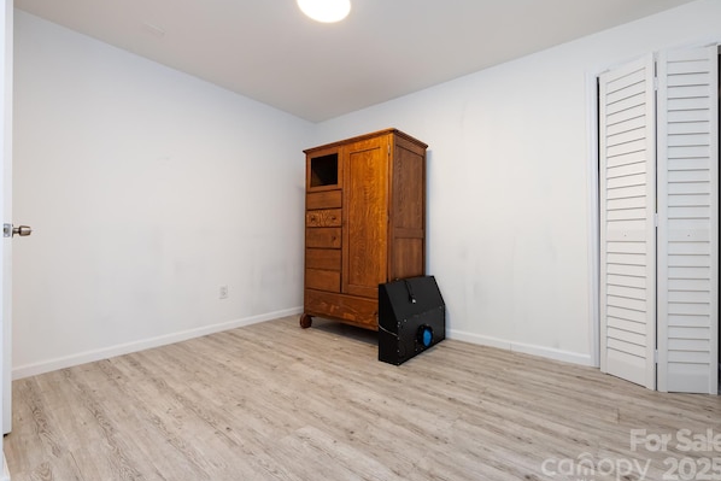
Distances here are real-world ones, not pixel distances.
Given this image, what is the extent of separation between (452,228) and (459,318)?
814 mm

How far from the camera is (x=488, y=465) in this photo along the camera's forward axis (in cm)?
119

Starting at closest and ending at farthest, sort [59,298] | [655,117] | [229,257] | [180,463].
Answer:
[180,463], [655,117], [59,298], [229,257]

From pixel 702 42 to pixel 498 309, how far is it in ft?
6.88

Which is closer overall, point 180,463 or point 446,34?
point 180,463

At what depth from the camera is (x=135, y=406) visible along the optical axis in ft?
5.45

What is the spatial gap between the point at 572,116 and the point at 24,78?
3.71 metres

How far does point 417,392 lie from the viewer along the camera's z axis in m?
1.79

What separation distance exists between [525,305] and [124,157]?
334 centimetres

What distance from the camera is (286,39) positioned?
2291 mm

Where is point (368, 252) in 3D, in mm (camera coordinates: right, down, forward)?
(73, 104, 2608)

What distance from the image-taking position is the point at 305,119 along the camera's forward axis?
12.7 ft

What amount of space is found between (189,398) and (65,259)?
4.58 ft

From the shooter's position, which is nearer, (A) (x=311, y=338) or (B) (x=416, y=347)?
(B) (x=416, y=347)

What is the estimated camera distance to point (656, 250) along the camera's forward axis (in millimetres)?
1794

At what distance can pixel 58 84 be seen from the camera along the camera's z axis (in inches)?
86.2

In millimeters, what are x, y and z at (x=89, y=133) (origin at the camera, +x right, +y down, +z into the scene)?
(-1961, -778, 2310)

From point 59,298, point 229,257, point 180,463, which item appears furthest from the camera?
point 229,257

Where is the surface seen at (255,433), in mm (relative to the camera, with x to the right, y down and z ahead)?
(-481, 887, 1425)

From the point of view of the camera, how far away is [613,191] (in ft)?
6.51

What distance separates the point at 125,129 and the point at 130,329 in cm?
157

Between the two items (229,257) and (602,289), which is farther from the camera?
(229,257)

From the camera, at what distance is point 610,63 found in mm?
2079
